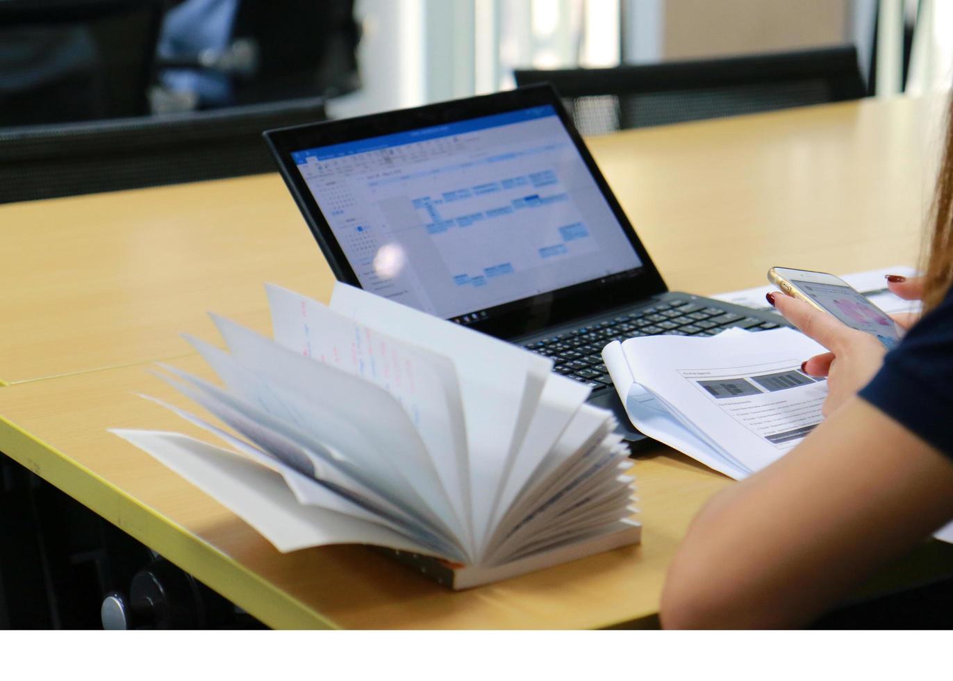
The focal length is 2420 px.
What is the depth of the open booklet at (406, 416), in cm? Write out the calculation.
Edges: (157, 366), (639, 539)
True span: about 37.1 cm
Apparent span = sqrt((639 - 157)^2 + (539 - 366)^2) = 512 px
Depth = focal length * true span / apparent span = 2420 * 37.1 / 512 = 175.4 cm
